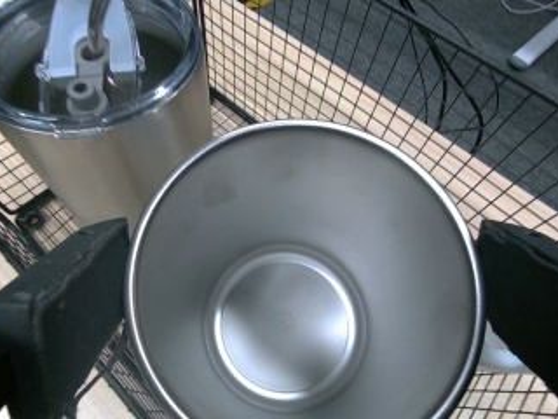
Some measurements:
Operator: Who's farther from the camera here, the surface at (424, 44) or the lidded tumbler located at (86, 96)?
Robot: The surface at (424, 44).
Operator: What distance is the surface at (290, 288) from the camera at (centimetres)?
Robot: Approximately 11.7 cm.
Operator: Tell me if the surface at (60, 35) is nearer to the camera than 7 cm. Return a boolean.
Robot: False
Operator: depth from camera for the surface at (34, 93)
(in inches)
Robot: Approximately 5.5 in.
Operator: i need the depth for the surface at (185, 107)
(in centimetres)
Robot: Approximately 14.6 cm.
